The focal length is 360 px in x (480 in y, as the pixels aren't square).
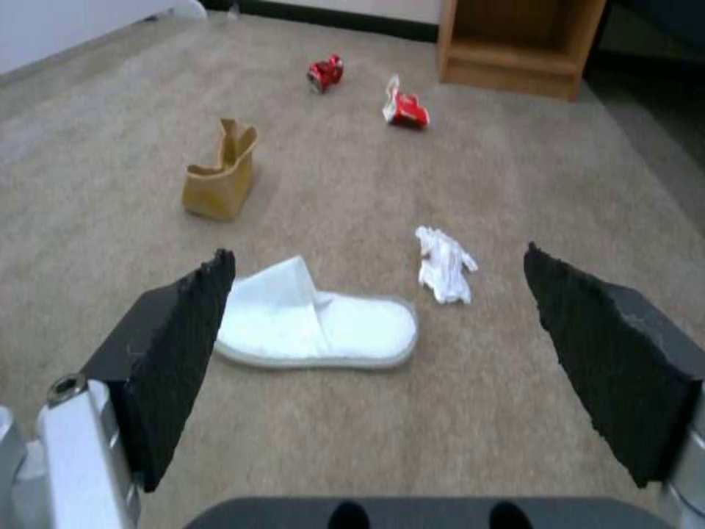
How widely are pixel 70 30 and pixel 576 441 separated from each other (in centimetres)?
139.6

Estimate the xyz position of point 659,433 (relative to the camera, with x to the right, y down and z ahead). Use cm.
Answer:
(6.5, 2.6, 7.5)

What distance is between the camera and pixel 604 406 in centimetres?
9.0

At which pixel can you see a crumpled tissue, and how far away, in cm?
(444,264), 53.2 cm

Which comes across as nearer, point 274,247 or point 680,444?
point 680,444

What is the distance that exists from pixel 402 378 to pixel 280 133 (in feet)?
1.823

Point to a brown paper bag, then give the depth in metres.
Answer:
(221, 177), 0.545 metres

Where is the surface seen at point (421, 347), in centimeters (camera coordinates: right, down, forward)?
(8.9, 7.8, 46.3)

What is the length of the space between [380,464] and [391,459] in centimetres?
1.2

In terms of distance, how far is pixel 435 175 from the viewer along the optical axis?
74.3 centimetres

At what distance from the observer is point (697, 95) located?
115.7cm

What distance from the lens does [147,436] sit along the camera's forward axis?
0.244 ft

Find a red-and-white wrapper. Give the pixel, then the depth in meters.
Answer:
(405, 108), 0.851 meters

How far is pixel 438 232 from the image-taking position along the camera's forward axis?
1.835ft

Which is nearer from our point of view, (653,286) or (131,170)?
(653,286)

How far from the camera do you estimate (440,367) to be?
0.444 m

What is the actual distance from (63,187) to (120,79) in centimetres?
44.0

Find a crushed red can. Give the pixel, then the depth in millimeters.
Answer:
(325,71), 977 millimeters

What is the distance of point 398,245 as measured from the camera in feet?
1.937

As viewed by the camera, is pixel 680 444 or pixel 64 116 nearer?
pixel 680 444

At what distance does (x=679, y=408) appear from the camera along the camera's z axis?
0.070 m
